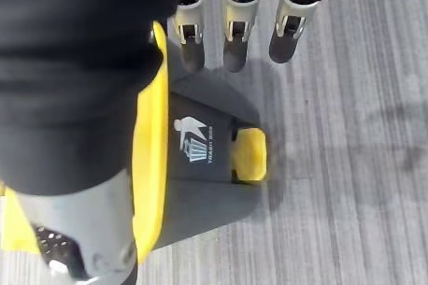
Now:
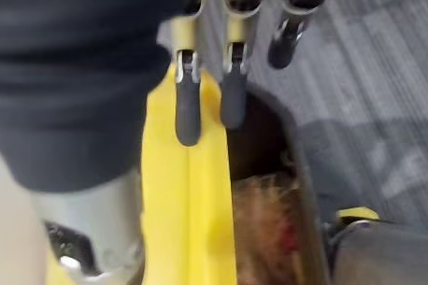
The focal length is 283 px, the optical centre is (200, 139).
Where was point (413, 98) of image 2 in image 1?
[313, 66]
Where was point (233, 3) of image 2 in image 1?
on the gripper
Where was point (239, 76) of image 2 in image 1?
moved
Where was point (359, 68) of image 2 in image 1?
hidden
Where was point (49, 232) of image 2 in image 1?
on the gripper
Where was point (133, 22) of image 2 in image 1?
on the gripper
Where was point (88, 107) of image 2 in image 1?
on the gripper
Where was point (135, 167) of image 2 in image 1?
on the gripper
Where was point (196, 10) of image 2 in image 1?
on the gripper
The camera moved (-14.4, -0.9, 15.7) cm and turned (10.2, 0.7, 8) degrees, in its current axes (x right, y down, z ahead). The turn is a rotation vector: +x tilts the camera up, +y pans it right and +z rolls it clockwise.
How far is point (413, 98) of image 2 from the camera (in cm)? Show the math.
In image 1: (313, 66)
Lens distortion: small
Without the rotation = (313, 66) rotated by (-10.2, -0.7, -8) degrees = (298, 104)
Shift in x = 298 - 413 = -115 px
Pixels from centre = 298 - 200 = 98 px
Depth = (focal length · move right - pixels from centre · move ahead) / shift = (283 · (-14.4) - 98 · 15.7) / (-115) = (-4075.2 - 1538.6) / (-115) = -5613.8 / (-115) = 48.8 cm
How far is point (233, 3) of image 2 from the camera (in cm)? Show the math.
In image 1: it moves with the camera, so can't triangulate
Depth by eye ≈ 12.3 cm
